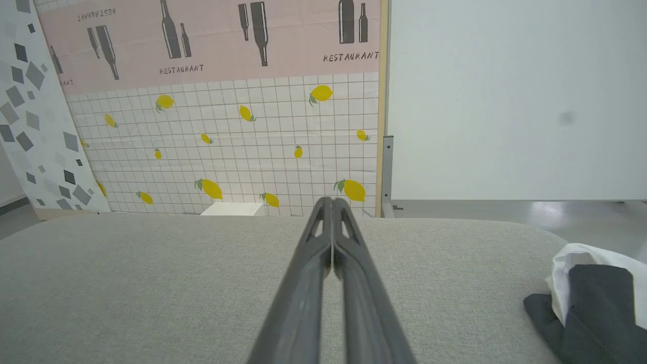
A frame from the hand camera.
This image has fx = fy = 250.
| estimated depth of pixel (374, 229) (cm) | 39.2 |
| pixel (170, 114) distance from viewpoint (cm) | 93.5 |
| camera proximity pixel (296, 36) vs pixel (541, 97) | pixel (296, 36) |
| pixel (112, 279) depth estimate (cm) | 31.4 |
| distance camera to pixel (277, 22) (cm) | 76.8 |
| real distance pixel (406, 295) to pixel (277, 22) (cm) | 82.9 |
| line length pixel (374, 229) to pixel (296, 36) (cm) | 67.4 |
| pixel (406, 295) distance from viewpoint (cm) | 25.7 |
